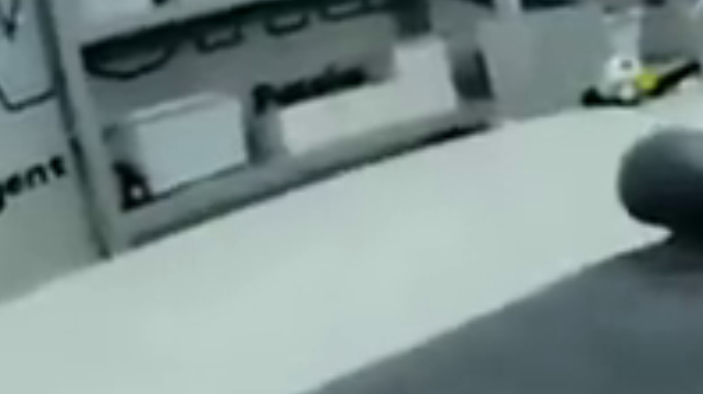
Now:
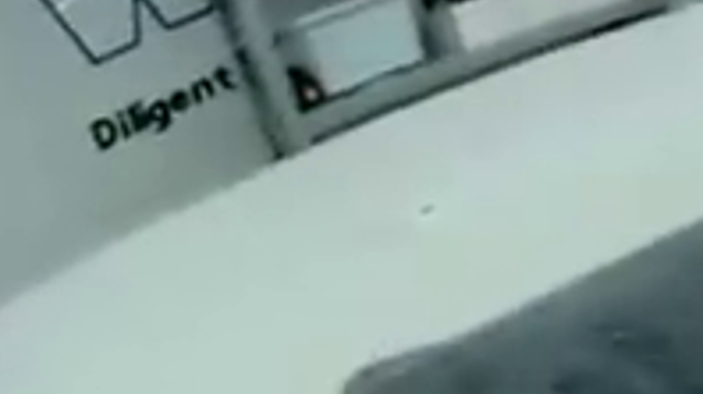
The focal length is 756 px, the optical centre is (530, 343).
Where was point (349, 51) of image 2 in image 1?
[176, 150]
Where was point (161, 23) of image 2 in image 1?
[4, 103]
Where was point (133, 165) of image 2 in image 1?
out of view
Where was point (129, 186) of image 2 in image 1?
out of view
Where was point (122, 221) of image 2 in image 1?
out of view
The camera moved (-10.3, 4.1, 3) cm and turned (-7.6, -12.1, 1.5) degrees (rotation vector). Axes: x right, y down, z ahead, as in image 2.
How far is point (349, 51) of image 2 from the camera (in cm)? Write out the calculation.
Match in image 1: (176, 150)
Lens distortion: too large to triangulate
Depth by eye ≈ 217.7 cm
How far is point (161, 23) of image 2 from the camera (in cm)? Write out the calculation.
Match in image 1: (4, 103)
Lens distortion: too large to triangulate
Depth by eye ≈ 218.8 cm
